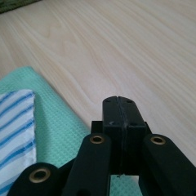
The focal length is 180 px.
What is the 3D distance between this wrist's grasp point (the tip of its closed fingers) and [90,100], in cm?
5.4

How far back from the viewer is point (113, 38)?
0.211 metres

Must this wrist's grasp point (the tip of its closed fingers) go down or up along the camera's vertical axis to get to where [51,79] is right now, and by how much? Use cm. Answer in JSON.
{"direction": "up", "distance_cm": 2.5}

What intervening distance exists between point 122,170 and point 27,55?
0.175 metres

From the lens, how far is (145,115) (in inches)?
5.99

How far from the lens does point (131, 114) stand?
0.080 m

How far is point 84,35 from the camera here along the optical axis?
0.711 feet

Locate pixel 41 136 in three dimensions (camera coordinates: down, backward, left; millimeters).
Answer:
(30, -142, 45)

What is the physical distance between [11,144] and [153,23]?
0.209m

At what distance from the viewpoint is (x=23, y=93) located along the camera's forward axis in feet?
0.524

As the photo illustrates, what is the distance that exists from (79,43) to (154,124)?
126 mm

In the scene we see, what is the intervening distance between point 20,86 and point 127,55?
11.4 centimetres

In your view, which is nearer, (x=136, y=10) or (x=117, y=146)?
(x=117, y=146)

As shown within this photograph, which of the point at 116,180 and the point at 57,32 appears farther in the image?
the point at 57,32

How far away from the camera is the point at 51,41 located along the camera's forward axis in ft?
0.700

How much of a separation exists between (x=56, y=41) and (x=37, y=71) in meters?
0.050

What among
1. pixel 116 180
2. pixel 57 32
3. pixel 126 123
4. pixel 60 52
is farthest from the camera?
pixel 57 32

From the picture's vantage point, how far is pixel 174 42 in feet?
0.663

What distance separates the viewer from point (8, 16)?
252 mm

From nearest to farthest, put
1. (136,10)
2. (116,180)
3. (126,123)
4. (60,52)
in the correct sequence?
(126,123), (116,180), (60,52), (136,10)

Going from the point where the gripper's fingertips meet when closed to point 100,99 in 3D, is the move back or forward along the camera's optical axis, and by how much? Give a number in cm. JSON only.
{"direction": "forward", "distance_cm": 5.1}

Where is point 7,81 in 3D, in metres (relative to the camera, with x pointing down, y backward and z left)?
(-0.016, -0.174, 0.088)

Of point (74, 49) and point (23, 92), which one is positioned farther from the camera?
point (74, 49)

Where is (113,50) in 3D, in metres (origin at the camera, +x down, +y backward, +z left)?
(-0.053, -0.199, -0.018)

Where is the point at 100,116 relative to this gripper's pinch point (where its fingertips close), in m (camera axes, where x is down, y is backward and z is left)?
(0.009, -0.041, 0.007)

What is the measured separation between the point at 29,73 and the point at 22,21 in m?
0.109

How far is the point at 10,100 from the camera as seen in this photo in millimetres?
158
